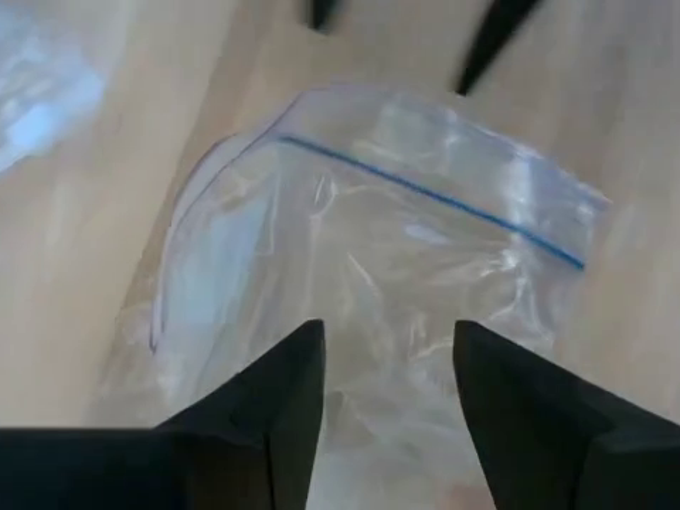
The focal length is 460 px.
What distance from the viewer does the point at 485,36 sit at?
0.09 meters

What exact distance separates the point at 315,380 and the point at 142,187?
87 millimetres

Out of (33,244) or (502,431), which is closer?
(502,431)

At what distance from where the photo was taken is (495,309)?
0.429 ft

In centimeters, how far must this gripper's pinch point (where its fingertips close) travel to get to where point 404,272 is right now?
2.9

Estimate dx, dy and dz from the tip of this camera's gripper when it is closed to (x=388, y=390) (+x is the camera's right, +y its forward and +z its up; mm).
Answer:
(5, 20, -18)

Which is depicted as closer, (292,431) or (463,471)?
(292,431)

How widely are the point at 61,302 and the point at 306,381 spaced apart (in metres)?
0.10

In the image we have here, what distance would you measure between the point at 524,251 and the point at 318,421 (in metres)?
0.08

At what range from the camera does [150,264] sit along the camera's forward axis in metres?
0.14

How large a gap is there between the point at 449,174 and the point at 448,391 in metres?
0.07

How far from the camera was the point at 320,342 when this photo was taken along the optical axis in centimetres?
9.2

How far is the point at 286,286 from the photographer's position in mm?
133

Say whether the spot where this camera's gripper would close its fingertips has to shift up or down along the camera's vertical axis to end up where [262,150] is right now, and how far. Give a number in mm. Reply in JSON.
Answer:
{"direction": "up", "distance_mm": 51}

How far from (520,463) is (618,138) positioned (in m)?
0.11

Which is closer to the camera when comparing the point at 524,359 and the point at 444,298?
the point at 524,359

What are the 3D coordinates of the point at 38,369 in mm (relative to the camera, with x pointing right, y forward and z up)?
(-89, 133, -34)

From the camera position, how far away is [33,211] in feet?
0.45

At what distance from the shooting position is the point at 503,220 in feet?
0.44

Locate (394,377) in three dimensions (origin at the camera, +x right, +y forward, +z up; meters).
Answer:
(0.015, 0.130, -0.035)

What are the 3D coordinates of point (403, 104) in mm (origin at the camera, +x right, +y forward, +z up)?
(19, 138, 45)

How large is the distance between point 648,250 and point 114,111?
164 mm

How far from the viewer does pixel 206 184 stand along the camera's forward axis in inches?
5.40

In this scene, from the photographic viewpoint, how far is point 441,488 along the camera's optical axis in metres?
0.13

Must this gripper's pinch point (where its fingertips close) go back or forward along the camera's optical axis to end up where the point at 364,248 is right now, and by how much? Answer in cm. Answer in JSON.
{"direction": "forward", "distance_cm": 2.4}
